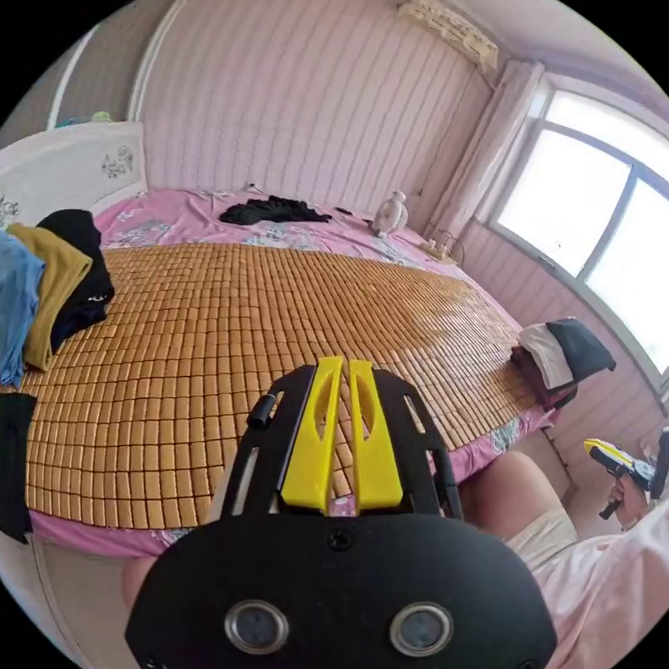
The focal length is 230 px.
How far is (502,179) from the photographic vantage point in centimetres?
177.8

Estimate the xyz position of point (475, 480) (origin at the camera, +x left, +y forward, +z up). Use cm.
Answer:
(-37.3, 46.9, -38.1)

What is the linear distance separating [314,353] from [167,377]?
13.13 inches

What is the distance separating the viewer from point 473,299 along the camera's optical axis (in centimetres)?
127.9

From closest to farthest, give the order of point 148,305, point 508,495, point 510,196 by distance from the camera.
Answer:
point 508,495
point 148,305
point 510,196

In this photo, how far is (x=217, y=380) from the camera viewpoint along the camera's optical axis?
0.430 m

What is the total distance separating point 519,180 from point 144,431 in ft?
10.536

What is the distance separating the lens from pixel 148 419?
1.058ft

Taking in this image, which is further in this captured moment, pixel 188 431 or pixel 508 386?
pixel 508 386

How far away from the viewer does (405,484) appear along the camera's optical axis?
5.9 cm

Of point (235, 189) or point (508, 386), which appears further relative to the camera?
point (235, 189)

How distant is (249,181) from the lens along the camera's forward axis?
5.834ft

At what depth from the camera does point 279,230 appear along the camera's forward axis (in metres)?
1.196

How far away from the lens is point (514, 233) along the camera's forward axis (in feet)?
5.954

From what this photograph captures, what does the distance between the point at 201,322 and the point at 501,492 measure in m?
0.823

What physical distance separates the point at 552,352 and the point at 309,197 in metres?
2.236

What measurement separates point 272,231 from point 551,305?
2.186 meters

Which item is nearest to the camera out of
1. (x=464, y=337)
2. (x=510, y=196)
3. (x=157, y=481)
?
(x=157, y=481)

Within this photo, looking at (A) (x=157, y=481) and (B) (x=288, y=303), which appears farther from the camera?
(B) (x=288, y=303)

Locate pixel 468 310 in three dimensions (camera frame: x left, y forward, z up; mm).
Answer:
(-709, 1113, 142)

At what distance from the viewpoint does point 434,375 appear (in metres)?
0.626

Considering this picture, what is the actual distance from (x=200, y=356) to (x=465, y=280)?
5.625ft

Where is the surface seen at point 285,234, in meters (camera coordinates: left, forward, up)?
(0.257, 1.149, 0.518)
